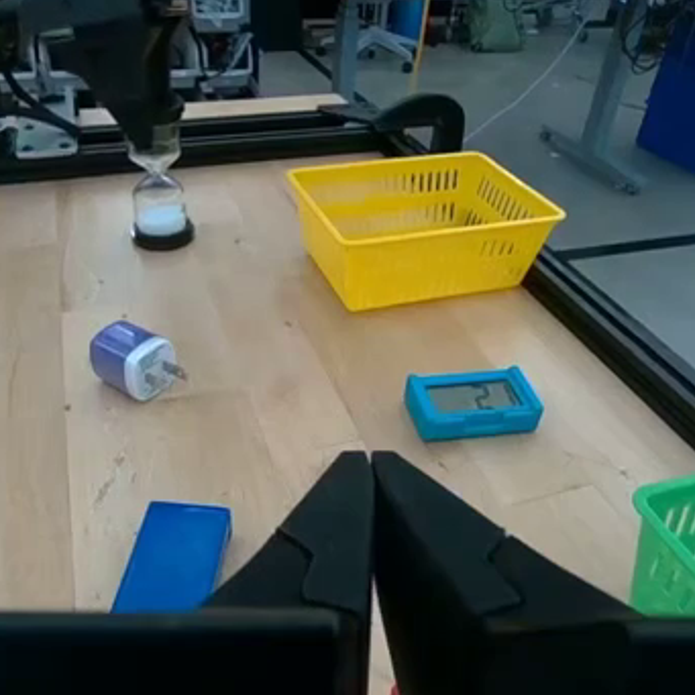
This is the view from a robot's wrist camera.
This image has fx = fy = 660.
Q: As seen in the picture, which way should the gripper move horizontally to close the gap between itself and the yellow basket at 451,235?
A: Right.
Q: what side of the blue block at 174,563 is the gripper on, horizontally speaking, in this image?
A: Right.
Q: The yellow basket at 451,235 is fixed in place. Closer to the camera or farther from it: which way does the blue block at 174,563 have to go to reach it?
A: Farther.
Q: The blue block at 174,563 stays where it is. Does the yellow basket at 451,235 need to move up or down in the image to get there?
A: Down.
